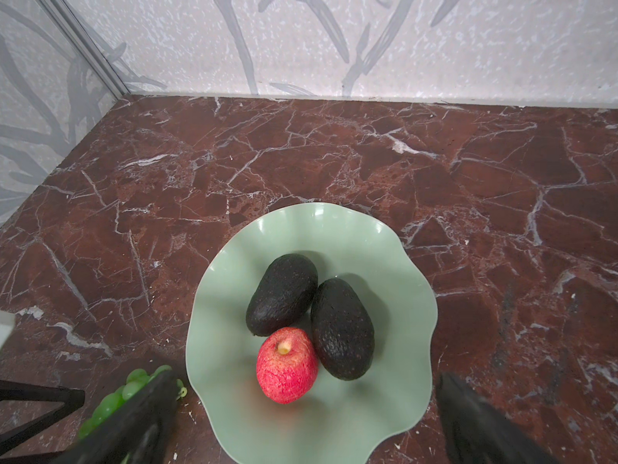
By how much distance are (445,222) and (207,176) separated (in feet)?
1.211

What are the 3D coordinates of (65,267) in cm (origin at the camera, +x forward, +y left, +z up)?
(39.5, 37.9, -5.2)

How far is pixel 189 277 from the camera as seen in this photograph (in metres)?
0.350

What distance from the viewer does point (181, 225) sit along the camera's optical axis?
0.398m

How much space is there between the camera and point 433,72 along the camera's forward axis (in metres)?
0.440

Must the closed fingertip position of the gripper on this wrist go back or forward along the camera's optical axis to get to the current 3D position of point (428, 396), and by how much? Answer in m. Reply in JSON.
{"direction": "forward", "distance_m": 0.101}

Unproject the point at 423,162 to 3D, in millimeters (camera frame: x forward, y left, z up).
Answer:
(380, -164, 92)

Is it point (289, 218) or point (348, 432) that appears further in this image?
point (289, 218)

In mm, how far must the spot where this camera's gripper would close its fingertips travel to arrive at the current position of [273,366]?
145

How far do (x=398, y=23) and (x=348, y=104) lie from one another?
0.126 m

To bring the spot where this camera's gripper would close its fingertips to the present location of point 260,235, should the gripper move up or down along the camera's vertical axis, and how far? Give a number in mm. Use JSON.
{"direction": "up", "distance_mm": 47}

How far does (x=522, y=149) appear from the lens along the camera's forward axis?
1.195 ft

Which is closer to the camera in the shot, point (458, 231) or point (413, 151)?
point (458, 231)

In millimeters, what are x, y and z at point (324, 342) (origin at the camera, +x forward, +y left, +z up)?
(229, -13, -91)

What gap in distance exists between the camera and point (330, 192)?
0.382 metres

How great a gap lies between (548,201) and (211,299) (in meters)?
0.404

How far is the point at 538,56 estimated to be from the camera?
0.387 metres

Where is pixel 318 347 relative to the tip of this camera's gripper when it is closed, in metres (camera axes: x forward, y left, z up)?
(0.140, -0.012, -0.046)

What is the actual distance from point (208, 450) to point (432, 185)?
385 millimetres

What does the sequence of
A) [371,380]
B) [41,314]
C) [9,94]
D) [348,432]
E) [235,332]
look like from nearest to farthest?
[348,432] → [371,380] → [235,332] → [41,314] → [9,94]

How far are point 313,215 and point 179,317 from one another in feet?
0.681

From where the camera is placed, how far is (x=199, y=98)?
1.872 ft

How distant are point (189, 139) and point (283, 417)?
47.3 centimetres

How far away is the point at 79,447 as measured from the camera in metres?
0.060

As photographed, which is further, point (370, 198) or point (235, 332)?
point (370, 198)

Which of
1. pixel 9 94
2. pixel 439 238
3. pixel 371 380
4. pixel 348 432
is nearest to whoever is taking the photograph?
pixel 348 432

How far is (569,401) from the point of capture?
0.748 ft
